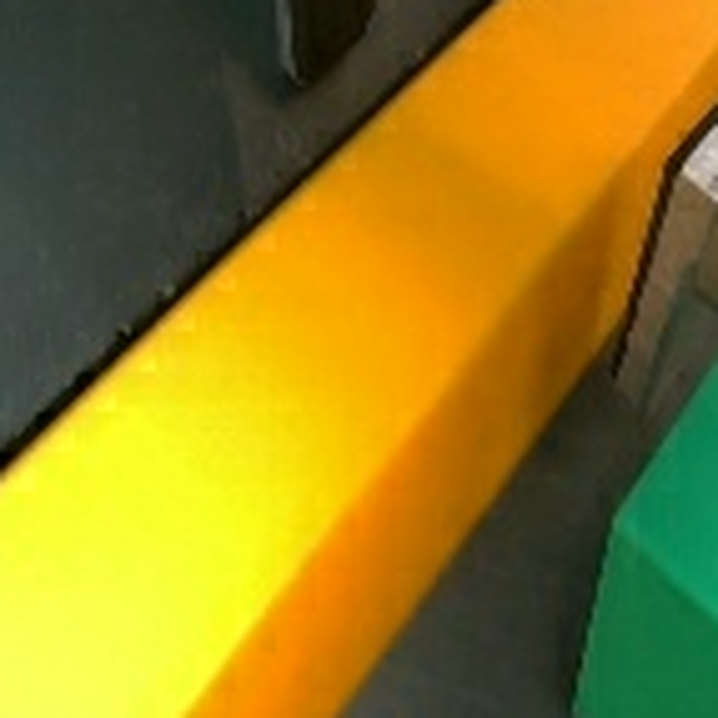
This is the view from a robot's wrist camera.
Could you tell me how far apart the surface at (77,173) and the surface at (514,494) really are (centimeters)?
9.2cm

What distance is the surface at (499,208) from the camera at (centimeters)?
11.8cm

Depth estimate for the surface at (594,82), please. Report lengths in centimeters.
13.0cm

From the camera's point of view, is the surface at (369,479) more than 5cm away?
Yes

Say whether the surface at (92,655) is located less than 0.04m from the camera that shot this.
No

